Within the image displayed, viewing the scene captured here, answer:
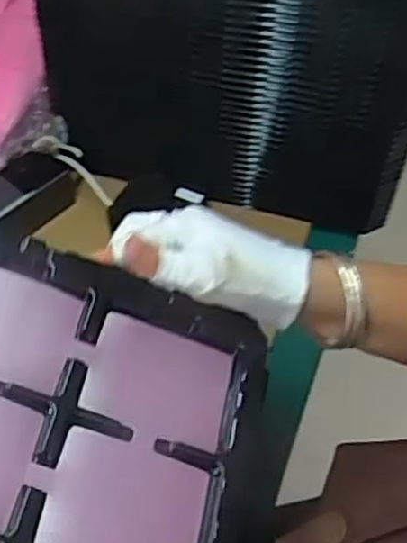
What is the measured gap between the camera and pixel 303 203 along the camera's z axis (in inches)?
28.26

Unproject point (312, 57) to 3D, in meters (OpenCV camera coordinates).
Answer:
(0.091, -0.182, 0.610)

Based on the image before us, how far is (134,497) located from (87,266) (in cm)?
15.2

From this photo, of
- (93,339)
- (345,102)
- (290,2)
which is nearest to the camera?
(93,339)

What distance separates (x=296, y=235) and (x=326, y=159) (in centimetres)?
9.0

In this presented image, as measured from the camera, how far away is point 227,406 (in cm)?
46.8

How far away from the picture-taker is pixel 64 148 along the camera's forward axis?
28.61 inches

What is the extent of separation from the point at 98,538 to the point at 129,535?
0.02m

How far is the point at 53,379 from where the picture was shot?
1.402 feet

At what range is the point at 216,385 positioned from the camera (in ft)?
1.54

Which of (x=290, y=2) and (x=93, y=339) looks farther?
(x=290, y=2)

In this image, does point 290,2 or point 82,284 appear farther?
point 290,2

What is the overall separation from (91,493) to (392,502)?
0.530 feet

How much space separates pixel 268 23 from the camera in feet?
1.97

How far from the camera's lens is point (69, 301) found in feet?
1.50

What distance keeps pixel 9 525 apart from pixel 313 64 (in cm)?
44.3

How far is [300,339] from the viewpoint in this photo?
52.4 centimetres

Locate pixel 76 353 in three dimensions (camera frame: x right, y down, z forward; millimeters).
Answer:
(-80, 52, 443)

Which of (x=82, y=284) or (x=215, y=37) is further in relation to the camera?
(x=215, y=37)

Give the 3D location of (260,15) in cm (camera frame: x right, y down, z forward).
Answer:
(4.7, -21.4, 59.7)

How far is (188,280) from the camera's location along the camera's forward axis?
1.421ft

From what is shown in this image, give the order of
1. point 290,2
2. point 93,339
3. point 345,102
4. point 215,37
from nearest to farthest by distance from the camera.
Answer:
point 93,339 < point 290,2 < point 345,102 < point 215,37

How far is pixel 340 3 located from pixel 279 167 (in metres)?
0.18
